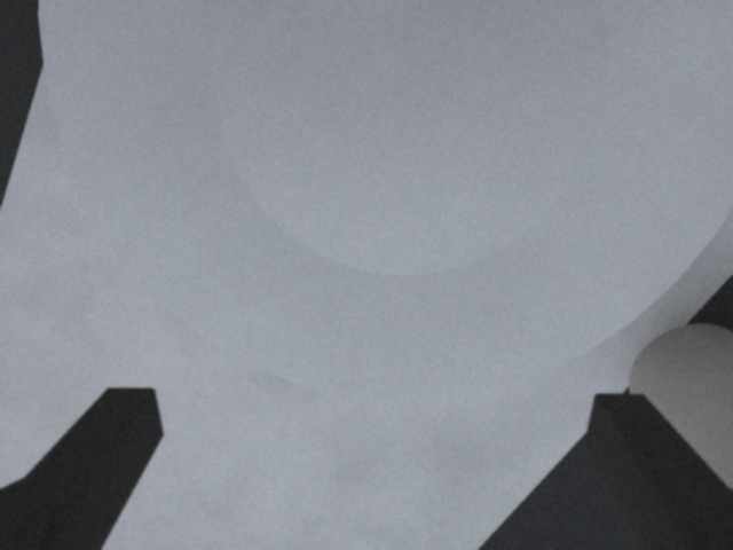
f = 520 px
More than 16 cm between the camera and the spot at pixel [164, 334]? Write 1 for yes and 0 for no. -> 1
How far into the scene is the spot at pixel [151, 465], counting from the camera? Reply in plain English. -> The camera is 26.8 cm from the spot at pixel [151, 465].
Estimate depth: the spot at pixel [590, 119]. Reply in plain English. -> About 19.4 cm from the camera.
From this vantage point, how far off is the spot at pixel [569, 440]? Reply in plain English. -> That's 25.7 cm.
